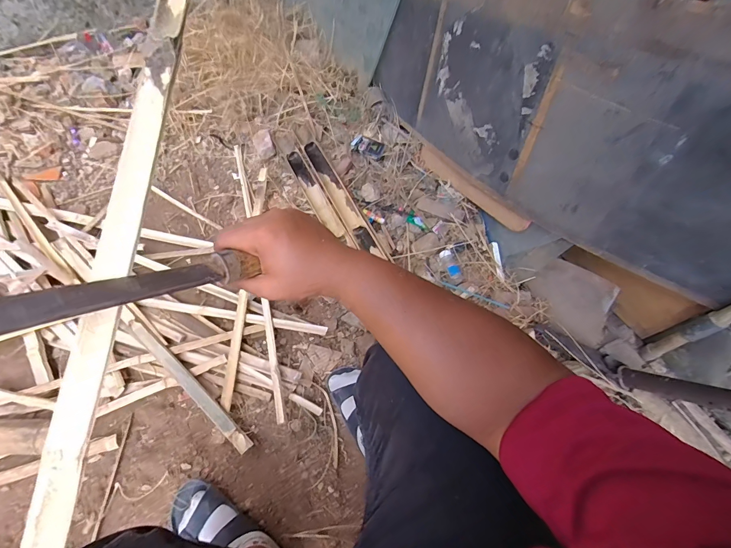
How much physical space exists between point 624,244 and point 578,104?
0.296m

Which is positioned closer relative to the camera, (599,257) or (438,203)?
(599,257)

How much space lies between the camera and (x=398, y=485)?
376mm

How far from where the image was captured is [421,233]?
1.014 meters

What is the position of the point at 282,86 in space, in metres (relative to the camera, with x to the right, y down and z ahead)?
(-0.305, -0.687, 1.270)

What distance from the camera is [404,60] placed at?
1117mm

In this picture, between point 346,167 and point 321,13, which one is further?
point 321,13

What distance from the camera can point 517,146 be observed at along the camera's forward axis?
80.0cm

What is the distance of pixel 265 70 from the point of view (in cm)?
127.6

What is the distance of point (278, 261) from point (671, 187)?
0.639 m

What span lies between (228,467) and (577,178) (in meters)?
0.950

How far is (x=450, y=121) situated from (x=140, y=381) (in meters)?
1.038

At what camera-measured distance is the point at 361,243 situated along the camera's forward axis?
1.002 metres

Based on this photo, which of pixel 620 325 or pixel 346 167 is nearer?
pixel 620 325

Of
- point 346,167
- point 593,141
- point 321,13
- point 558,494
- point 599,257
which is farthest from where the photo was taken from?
point 321,13

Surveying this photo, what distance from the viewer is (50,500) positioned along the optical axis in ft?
0.809

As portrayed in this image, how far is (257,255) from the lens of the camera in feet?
1.061

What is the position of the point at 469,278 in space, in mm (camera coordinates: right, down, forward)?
(281, 12, 937)

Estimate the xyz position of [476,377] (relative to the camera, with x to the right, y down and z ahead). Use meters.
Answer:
(0.097, 0.091, 0.305)

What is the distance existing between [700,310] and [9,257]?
166.2cm

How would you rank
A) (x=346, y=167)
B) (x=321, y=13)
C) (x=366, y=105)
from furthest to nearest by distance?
1. (x=321, y=13)
2. (x=366, y=105)
3. (x=346, y=167)

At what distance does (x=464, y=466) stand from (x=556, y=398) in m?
0.119

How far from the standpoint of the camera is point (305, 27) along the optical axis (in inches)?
57.84
